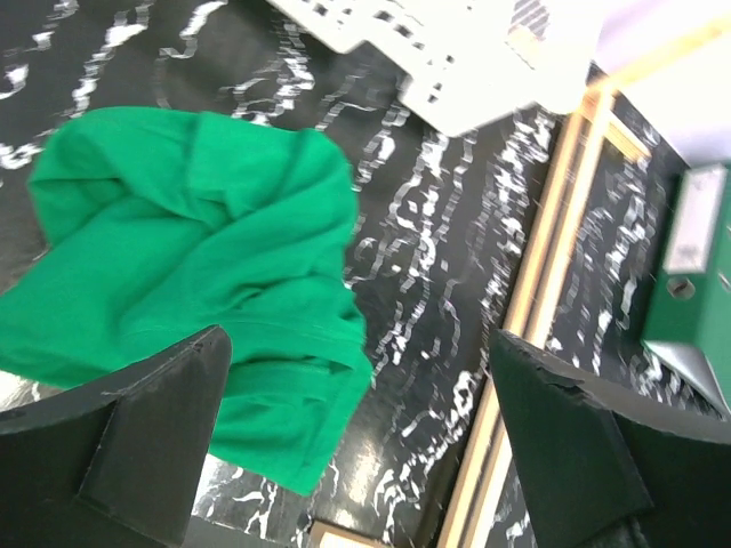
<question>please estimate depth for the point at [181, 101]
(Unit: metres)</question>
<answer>The point at [181, 101] sits about 0.357 m away.</answer>
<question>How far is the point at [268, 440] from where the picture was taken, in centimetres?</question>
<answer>The point at [268, 440] sits about 35.4 cm away.</answer>
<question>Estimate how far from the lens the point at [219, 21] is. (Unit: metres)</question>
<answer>About 0.379 m from the camera.</answer>
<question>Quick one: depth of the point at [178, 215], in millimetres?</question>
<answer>302 mm.</answer>
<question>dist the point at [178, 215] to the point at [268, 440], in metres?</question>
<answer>About 0.187 m.</answer>
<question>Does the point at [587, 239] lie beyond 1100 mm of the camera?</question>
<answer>no</answer>
